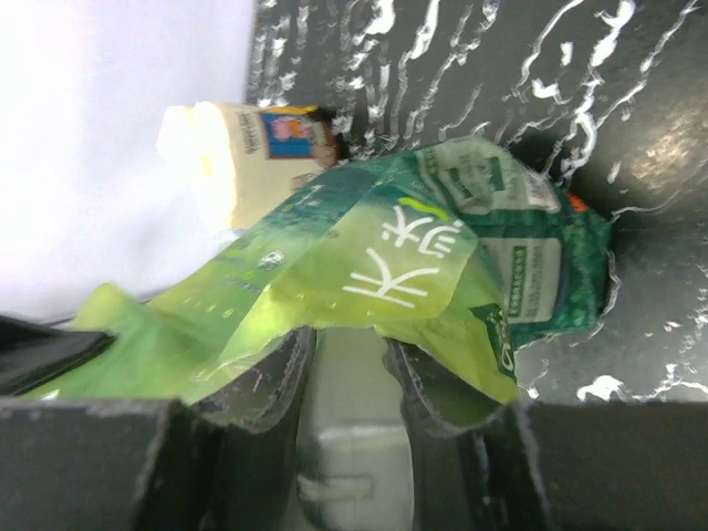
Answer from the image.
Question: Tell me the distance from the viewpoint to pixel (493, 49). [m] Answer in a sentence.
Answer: From the lens, pixel (493, 49) is about 0.265 metres away.

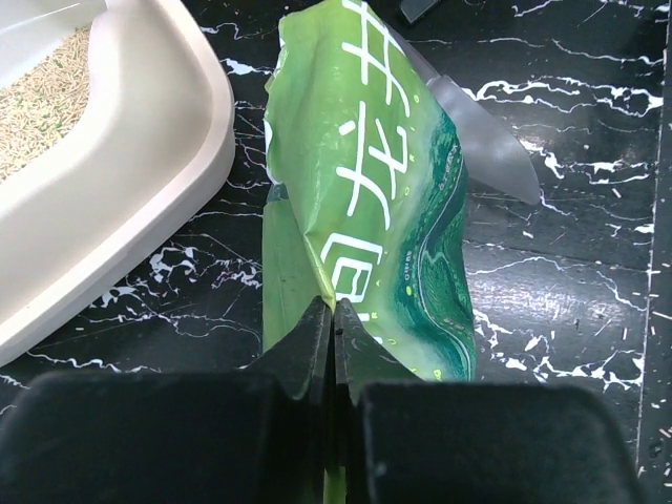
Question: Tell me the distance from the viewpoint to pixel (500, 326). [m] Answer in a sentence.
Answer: From the lens, pixel (500, 326) is about 0.308 metres away.

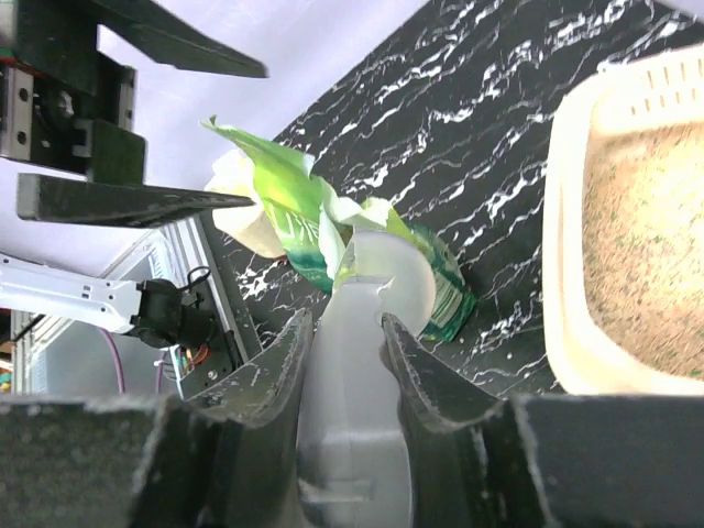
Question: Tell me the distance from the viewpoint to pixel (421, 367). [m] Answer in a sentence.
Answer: From the lens, pixel (421, 367) is about 0.095 metres away.

